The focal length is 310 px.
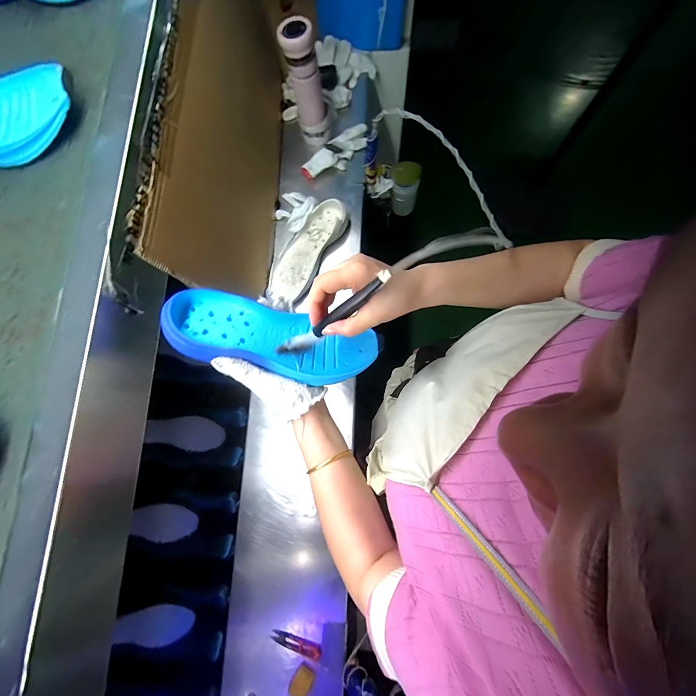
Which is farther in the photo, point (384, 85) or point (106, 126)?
point (384, 85)

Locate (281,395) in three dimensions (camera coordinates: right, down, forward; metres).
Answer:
(-0.077, 0.055, 0.360)

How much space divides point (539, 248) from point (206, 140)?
0.58m

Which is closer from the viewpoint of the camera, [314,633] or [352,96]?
[314,633]

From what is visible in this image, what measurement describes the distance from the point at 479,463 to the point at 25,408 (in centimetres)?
41.3

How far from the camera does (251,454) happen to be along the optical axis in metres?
0.68

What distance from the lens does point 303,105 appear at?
722 mm

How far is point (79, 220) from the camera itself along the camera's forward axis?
32.4cm

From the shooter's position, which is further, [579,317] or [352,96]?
[352,96]

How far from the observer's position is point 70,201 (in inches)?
13.12

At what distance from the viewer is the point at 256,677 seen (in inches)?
24.30

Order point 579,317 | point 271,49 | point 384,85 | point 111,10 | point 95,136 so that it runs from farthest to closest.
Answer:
1. point 384,85
2. point 271,49
3. point 111,10
4. point 95,136
5. point 579,317

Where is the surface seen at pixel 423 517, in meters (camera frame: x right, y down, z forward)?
(0.061, 0.135, 0.248)

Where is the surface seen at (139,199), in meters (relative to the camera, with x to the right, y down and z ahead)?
(-0.237, -0.168, 0.353)

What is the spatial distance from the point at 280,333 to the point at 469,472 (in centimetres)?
25.7

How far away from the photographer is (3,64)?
0.38 m

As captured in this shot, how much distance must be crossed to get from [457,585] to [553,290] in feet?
0.98

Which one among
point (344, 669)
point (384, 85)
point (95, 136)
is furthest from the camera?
point (384, 85)

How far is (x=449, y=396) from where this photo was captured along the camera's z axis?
280mm

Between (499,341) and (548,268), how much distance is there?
0.13 m

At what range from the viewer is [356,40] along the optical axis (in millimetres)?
827

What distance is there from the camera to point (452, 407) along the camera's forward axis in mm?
271

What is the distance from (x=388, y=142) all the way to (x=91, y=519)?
134.5 centimetres
